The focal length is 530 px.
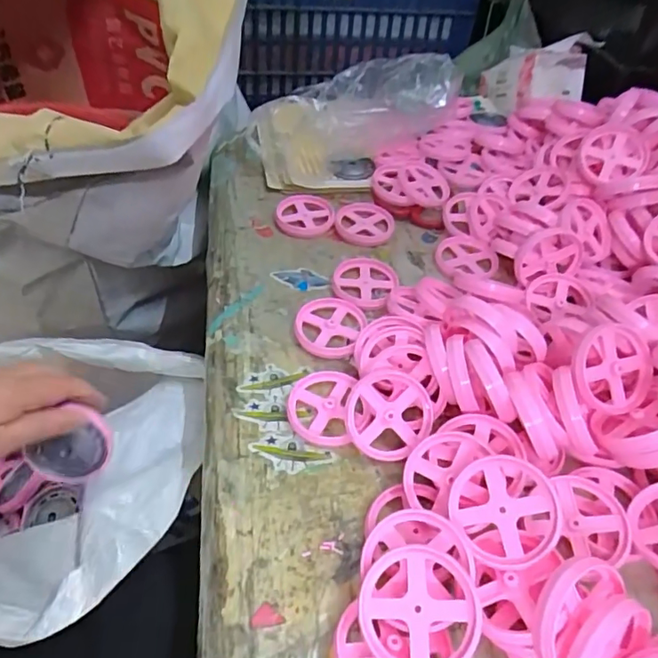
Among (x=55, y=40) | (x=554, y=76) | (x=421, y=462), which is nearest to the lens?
(x=421, y=462)

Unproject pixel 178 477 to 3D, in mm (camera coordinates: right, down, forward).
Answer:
(-119, 117, 415)

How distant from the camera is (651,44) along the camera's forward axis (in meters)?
0.809

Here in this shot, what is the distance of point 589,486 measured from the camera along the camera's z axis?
357 mm

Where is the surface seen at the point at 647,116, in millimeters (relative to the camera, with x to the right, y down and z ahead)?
(354, -236, 585)

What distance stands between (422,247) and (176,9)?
335mm

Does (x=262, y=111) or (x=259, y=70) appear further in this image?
(x=259, y=70)

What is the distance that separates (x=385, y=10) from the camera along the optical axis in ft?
3.808

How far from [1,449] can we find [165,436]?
0.129 metres

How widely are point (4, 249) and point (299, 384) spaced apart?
0.350 m

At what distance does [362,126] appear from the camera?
60.8 centimetres

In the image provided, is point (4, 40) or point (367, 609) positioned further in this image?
point (4, 40)

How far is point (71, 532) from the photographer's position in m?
0.373

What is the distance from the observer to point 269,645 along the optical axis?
0.303 meters

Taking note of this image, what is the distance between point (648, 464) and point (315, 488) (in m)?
0.227

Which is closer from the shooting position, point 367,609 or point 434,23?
point 367,609

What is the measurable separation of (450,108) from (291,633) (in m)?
0.683

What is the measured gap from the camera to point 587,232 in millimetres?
533

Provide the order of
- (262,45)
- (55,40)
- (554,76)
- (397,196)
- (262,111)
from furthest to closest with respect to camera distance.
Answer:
1. (262,45)
2. (55,40)
3. (554,76)
4. (262,111)
5. (397,196)

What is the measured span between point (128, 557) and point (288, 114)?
1.780ft

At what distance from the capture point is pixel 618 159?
562 millimetres

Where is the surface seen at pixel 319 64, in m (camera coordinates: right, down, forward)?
(-0.022, -0.622, 1.239)

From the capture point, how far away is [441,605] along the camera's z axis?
0.284 meters
